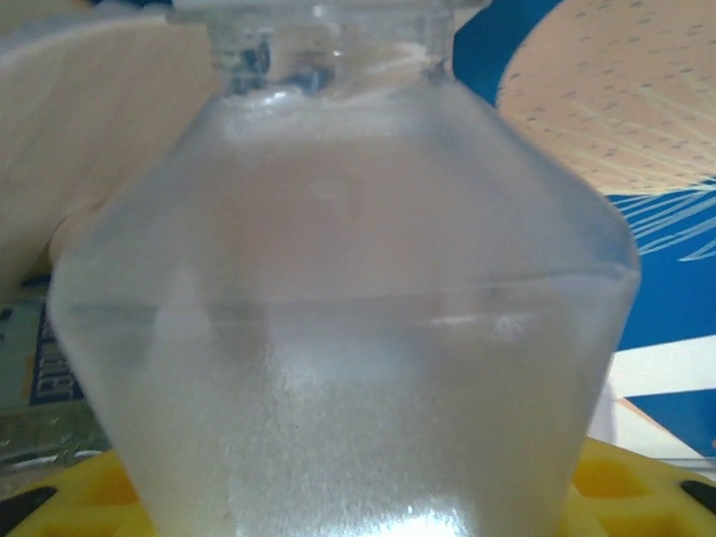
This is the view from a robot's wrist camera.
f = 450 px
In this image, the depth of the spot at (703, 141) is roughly 0.292 m.
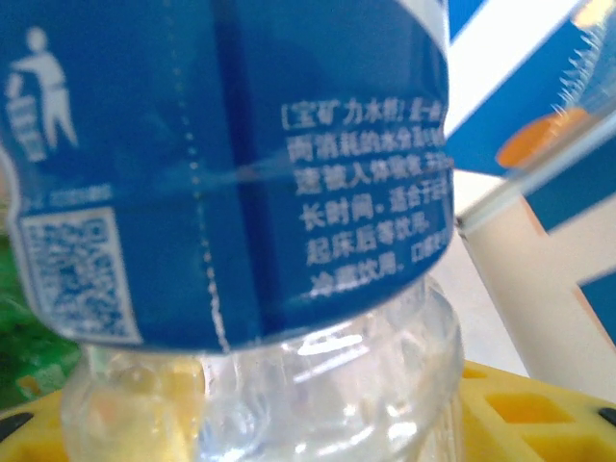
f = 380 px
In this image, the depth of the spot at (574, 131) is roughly 0.699 m.
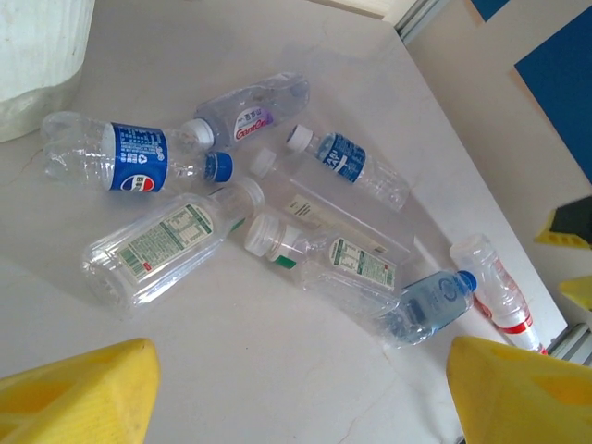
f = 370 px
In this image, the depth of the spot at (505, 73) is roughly 0.717 m.
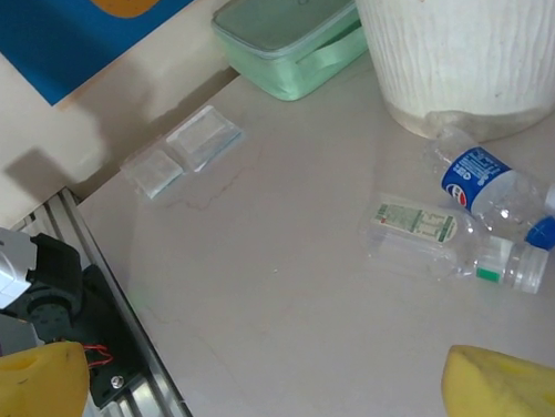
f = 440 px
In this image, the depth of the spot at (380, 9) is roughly 0.426 m.
